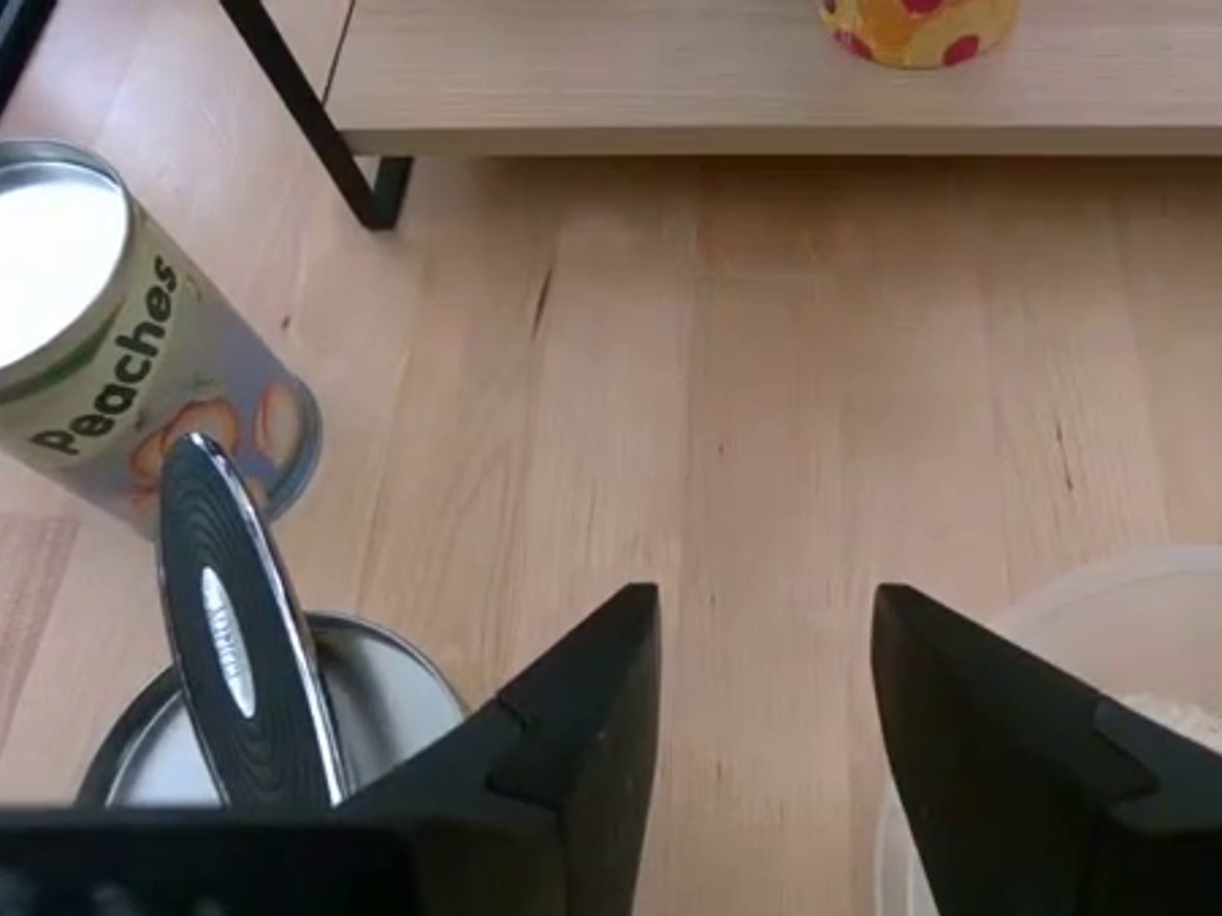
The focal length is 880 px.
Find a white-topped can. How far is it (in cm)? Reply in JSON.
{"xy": [25, 310], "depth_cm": 18.5}
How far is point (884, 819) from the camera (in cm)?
21.9
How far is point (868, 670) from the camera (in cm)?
23.9
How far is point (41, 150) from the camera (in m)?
0.202
